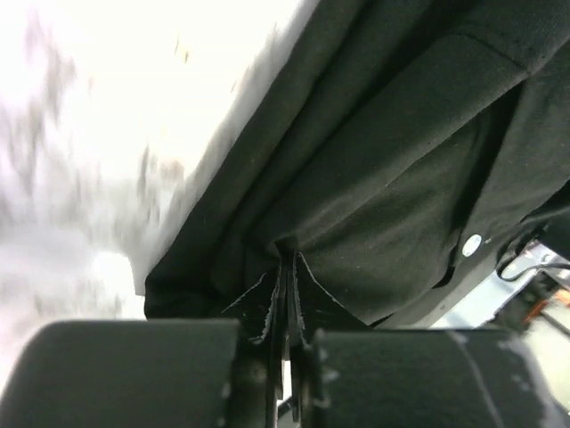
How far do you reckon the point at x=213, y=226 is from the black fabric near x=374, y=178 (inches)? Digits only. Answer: 2.2
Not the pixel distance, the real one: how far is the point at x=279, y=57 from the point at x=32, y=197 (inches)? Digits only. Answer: 2.8
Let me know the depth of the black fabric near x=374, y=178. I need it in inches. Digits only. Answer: 4.7
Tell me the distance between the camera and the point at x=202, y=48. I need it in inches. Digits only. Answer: 3.2
